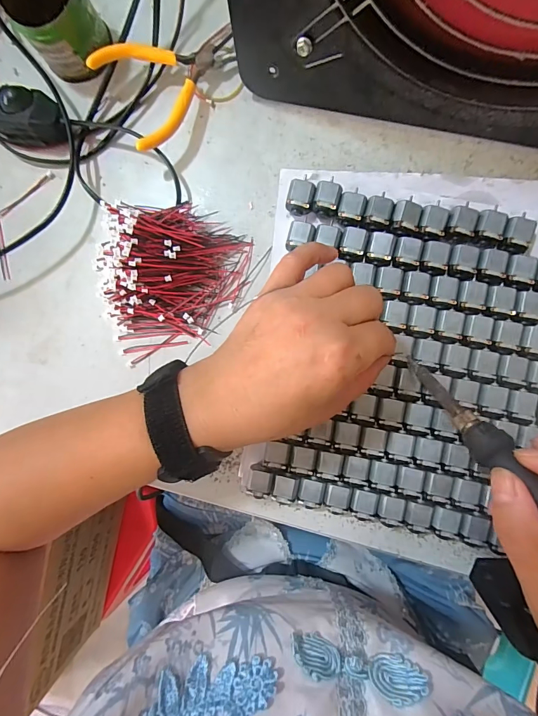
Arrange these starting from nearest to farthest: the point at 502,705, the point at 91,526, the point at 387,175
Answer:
the point at 502,705, the point at 387,175, the point at 91,526

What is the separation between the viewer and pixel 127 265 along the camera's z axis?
268 millimetres

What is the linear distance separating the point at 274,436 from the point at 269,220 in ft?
0.581

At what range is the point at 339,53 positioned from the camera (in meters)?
0.237

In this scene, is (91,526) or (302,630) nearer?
(302,630)

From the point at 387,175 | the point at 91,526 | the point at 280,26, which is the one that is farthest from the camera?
the point at 91,526

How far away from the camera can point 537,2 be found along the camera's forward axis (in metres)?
0.183

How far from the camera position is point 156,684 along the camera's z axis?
169mm

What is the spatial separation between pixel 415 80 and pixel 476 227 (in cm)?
10.6

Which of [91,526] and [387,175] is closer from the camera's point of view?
[387,175]

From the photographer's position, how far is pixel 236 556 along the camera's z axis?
1.260ft

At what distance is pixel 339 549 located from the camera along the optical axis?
0.379m

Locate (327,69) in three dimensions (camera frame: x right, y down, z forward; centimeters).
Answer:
(4.0, -19.7, 25.1)

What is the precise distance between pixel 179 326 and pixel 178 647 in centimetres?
20.6

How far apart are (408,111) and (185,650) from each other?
1.195ft

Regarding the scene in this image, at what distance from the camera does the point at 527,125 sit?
0.832 feet

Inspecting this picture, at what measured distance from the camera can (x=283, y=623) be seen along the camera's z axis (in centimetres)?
20.5

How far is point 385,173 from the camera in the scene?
0.279 m

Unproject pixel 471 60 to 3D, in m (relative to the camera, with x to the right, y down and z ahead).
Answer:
(0.120, -0.176, 0.218)

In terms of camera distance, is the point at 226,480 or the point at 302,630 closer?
the point at 302,630

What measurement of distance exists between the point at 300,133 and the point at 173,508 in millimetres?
416

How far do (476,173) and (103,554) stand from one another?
0.690 m

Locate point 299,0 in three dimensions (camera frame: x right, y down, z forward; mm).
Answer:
(18, -209, 215)
